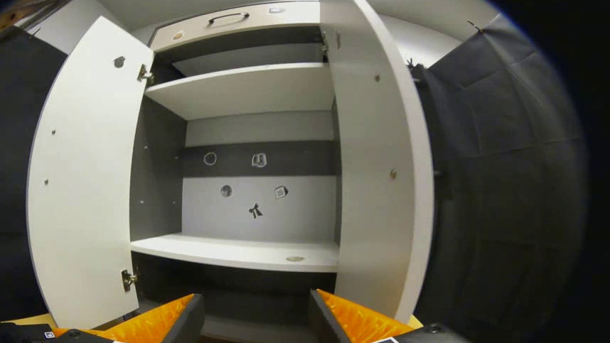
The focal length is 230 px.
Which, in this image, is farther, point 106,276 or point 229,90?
point 229,90

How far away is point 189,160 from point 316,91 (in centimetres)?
47.1

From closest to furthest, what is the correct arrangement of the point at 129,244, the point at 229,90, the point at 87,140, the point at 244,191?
the point at 87,140
the point at 129,244
the point at 229,90
the point at 244,191

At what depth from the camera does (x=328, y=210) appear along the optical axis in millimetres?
662

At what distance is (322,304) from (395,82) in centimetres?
18.2

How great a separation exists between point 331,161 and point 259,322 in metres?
0.568

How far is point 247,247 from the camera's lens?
52.0 cm

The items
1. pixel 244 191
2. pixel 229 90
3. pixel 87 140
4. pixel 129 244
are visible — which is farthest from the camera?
pixel 244 191

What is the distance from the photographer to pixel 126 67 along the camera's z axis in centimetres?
36.9

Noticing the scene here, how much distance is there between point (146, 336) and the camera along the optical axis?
0.195 ft

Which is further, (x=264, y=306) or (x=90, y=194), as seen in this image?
(x=264, y=306)

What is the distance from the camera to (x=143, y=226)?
46.0 centimetres

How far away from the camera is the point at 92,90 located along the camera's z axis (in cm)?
28.0

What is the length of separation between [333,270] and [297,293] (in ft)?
1.293

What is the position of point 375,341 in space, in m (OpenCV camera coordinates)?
(0.039, 0.083, 0.073)

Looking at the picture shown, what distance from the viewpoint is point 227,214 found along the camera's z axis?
662 millimetres

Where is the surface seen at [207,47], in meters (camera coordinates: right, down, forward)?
(-0.248, -0.412, 0.520)

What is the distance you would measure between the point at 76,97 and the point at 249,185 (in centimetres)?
54.3

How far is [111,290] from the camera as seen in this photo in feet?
0.978

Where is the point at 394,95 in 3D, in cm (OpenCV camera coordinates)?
(7.3, -6.7, 16.1)

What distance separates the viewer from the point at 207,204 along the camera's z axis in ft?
2.184

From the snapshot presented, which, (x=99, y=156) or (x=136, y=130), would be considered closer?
(x=99, y=156)

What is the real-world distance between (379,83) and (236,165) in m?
0.570
